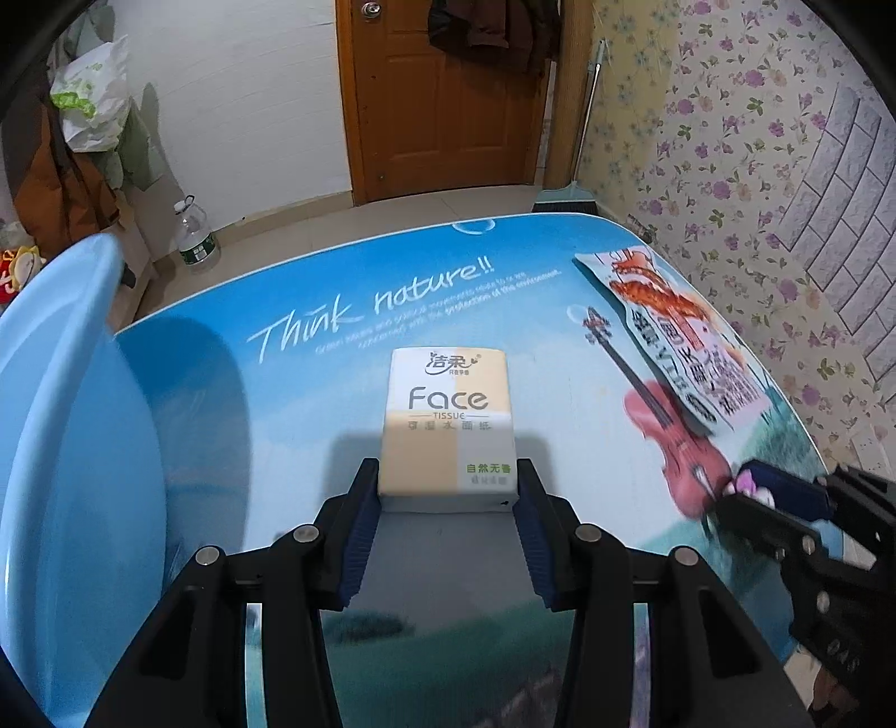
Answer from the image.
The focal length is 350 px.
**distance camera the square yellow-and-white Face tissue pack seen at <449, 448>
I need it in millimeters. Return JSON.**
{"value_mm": 112}

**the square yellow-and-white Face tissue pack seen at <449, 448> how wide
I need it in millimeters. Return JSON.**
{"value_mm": 44}

